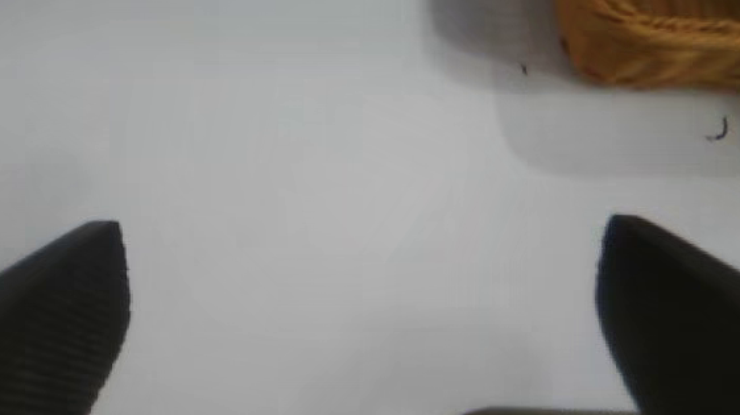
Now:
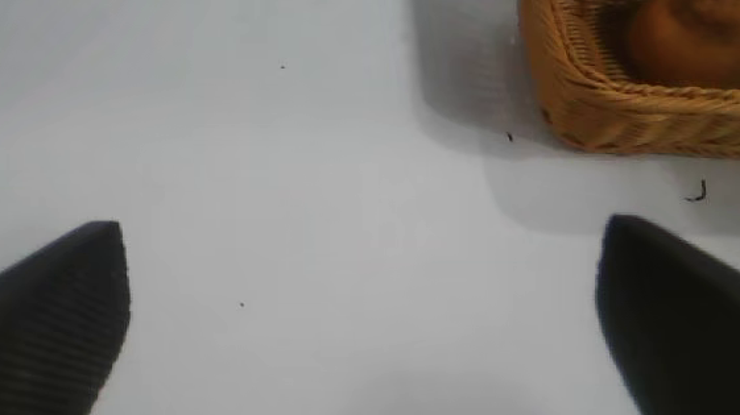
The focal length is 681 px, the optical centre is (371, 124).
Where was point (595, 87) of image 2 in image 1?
[622, 21]
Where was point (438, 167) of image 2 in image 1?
[447, 101]
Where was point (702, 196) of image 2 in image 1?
[723, 135]
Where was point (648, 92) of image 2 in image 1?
[679, 27]
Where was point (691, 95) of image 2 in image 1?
[727, 30]
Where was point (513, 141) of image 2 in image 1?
[527, 74]
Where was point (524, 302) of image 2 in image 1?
[532, 245]
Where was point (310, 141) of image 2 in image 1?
[311, 72]
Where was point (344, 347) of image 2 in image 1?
[345, 290]
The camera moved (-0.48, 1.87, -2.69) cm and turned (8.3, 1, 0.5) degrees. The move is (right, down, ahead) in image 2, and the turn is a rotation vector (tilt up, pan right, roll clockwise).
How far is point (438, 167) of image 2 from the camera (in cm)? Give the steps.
In image 1: (447, 101)
Lens distortion: small
Corrected for the turn = (447, 101) rotated by (-8.3, -1, -0.5) degrees = (436, 199)
Disparity in y = 199 - 167 = 32 px
Pixels from centre = 199 - 124 = 75 px
Depth = (focal length · move down - pixels from centre · move ahead) / disparity = (681 · 1.87 - 75 · (-2.69)) / 32 = (1273.47 - (-201.75)) / 32 = 1475.22 / 32 = 46.1 cm
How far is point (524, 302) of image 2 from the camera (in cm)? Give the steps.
In image 1: (532, 245)
Lens distortion: small
Corrected for the turn = (532, 245) rotated by (-8.3, -1, -0.5) degrees = (527, 348)
Disparity in y = 348 - 302 = 46 px
Pixels from centre = 348 - 124 = 224 px
Depth = (focal length · move down - pixels from centre · move ahead) / disparity = (681 · 1.87 - 224 · (-2.69)) / 46 = (1273.47 - (-602.56)) / 46 = 1876.03 / 46 = 40.8 cm
